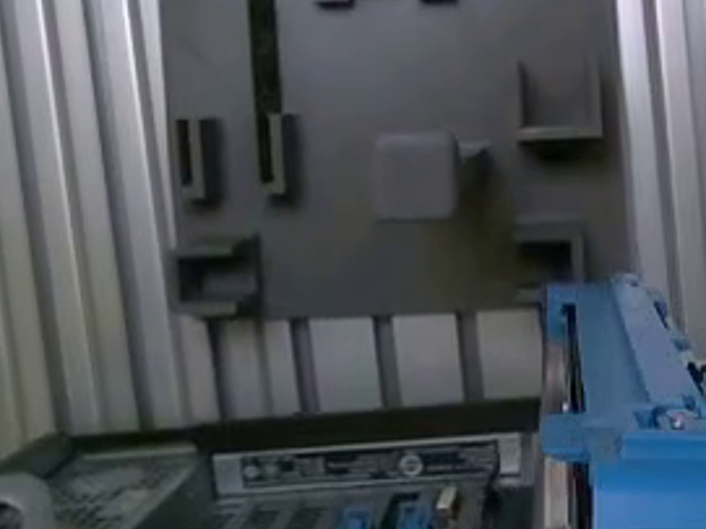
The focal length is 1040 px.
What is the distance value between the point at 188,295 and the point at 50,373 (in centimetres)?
9.3

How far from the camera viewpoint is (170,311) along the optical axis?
50.3cm

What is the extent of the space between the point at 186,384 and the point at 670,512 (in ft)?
1.350

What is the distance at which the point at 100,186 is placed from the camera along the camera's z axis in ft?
1.647

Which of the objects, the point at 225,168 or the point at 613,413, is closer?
the point at 613,413

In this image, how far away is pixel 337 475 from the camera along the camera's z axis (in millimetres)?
483

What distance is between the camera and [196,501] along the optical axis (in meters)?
0.453

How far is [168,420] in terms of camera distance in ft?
1.671

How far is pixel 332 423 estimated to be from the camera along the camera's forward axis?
0.482 metres

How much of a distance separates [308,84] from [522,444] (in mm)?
188

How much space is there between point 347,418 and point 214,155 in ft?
0.437

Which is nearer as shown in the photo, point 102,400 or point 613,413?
point 613,413

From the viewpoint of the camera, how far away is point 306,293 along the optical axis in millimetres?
486

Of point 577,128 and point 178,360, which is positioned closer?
point 577,128

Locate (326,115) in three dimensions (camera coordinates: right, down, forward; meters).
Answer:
(-0.011, -0.067, 0.474)

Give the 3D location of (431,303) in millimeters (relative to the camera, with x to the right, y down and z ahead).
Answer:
(37, 18, 478)

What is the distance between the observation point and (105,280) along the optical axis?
506 millimetres

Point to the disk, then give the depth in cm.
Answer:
(647, 491), 11.2 cm
